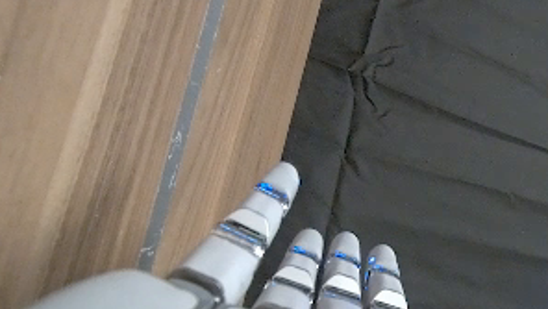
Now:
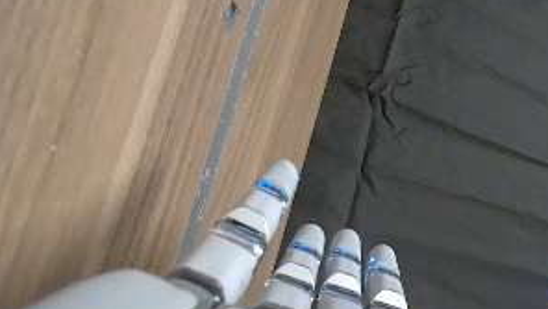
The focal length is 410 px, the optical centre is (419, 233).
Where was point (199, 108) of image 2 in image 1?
[165, 62]
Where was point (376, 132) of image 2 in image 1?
[359, 113]
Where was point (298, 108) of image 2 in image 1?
[277, 82]
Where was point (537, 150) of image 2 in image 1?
[522, 130]
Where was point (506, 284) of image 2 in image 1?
[494, 265]
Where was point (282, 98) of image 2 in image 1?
[258, 69]
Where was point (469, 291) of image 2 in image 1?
[457, 273]
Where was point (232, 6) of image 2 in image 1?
out of view
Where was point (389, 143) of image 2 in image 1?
[373, 125]
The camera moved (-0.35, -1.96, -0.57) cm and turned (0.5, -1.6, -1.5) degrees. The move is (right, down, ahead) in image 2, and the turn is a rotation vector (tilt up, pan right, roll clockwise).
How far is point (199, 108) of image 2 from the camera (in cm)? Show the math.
Same point in image 1: (165, 62)
Lens distortion: small, but non-square pixels can throw off triangulation
Estimated depth ≈ 21.4 cm
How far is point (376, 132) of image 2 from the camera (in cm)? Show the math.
Same point in image 1: (359, 113)
Lens distortion: small, but non-square pixels can throw off triangulation
Estimated depth ≈ 62.0 cm
